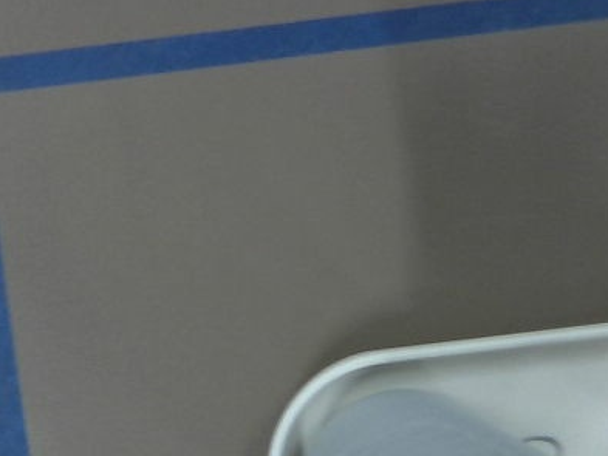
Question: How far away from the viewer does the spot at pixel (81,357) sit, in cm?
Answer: It's about 21.3 cm away.

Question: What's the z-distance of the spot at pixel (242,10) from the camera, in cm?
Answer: The spot at pixel (242,10) sits about 20.6 cm away.

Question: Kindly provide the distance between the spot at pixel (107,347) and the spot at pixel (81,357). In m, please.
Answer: That's roughly 0.008 m.

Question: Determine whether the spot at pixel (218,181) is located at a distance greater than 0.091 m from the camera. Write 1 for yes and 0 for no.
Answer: 1

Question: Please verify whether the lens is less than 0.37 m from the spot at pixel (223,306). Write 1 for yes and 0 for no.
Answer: 1

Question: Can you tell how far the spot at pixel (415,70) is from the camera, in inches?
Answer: It's about 8.3 in away.

